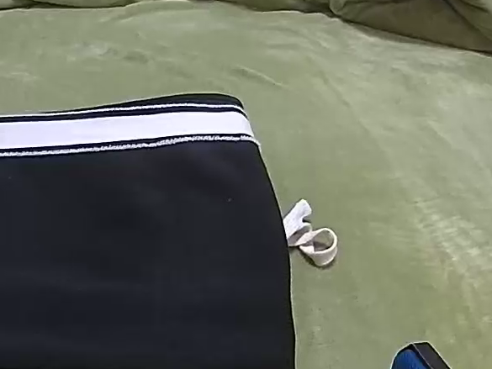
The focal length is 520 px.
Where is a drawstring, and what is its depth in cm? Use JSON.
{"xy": [314, 245], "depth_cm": 38.8}
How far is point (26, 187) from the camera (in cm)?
38.5
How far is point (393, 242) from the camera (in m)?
0.386
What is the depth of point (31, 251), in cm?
33.4
